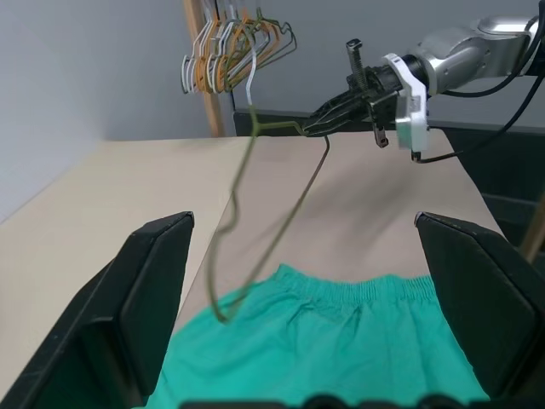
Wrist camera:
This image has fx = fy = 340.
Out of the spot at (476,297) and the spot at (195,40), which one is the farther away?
spot at (195,40)
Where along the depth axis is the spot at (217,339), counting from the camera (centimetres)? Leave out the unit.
31.5
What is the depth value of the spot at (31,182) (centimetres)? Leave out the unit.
63.1
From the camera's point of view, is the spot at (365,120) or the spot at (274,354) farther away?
spot at (365,120)
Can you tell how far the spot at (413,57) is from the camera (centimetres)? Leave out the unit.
35.6
